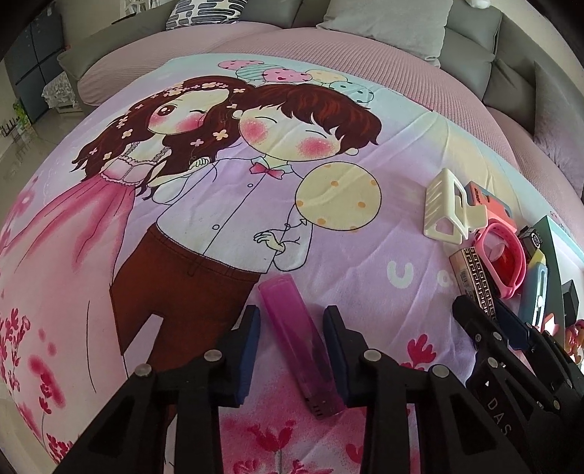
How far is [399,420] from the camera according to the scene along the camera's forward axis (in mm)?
44

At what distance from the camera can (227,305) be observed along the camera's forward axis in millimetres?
118

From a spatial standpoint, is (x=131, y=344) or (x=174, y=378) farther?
(x=131, y=344)

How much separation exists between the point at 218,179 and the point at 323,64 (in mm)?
328

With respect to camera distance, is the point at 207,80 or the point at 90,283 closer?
the point at 90,283

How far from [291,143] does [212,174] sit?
6.9 cm

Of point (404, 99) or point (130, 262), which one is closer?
point (130, 262)

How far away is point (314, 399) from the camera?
0.314 ft

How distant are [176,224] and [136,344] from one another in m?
0.079

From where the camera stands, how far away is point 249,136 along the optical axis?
0.184 m

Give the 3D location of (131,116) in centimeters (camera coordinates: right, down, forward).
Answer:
(-18.1, -14.2, 19.2)

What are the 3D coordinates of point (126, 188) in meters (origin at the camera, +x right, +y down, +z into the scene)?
(-0.133, -0.042, 0.150)

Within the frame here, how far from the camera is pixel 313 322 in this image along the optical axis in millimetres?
115

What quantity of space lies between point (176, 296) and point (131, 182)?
108 millimetres

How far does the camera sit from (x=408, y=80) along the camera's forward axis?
0.332m

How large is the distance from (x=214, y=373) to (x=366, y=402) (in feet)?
0.178

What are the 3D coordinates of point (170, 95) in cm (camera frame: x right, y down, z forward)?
(-14.0, -17.0, 21.0)

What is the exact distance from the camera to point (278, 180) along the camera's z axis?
6.52 inches

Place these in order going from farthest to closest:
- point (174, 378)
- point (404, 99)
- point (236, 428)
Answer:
point (404, 99) > point (236, 428) > point (174, 378)

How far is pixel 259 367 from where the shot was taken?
10.3 cm

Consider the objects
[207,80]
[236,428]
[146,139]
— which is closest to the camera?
[236,428]

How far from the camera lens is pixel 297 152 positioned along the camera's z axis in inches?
7.06

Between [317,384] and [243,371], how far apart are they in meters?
0.047
